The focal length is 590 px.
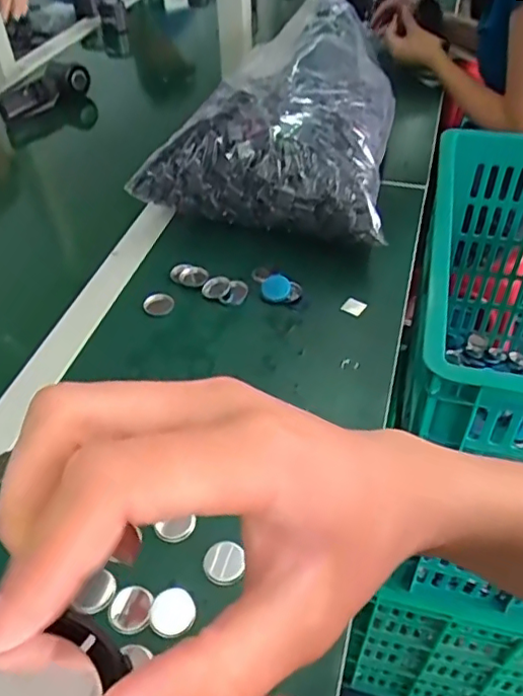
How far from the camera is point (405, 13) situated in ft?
3.77

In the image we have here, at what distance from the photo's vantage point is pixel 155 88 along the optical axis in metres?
2.38

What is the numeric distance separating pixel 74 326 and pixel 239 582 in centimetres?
48.9

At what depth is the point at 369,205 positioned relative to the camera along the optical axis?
632mm

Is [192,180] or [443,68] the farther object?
[443,68]

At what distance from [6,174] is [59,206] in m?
0.30

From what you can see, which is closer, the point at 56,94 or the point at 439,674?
the point at 439,674

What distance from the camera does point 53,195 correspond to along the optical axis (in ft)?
3.91

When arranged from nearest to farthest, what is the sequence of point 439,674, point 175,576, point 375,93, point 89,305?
1. point 175,576
2. point 89,305
3. point 375,93
4. point 439,674

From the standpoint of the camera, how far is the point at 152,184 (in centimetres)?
66.3

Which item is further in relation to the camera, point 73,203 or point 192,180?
point 73,203

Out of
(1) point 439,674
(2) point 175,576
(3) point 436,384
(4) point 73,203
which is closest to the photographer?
(2) point 175,576

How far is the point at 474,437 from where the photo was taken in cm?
51.9

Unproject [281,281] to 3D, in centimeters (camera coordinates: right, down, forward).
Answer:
(2.1, -7.1, 62.6)

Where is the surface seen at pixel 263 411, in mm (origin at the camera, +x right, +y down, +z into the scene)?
(0, 17, 159)

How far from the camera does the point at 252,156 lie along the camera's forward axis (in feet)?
2.10

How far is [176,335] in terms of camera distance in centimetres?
59.3

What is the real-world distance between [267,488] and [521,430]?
16.36 inches

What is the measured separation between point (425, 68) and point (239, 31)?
0.33m

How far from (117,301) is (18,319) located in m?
0.93

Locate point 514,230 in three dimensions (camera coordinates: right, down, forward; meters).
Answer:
(0.380, -0.177, 0.894)

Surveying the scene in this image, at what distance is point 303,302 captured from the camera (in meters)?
0.63

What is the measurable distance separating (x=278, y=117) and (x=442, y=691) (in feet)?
2.99
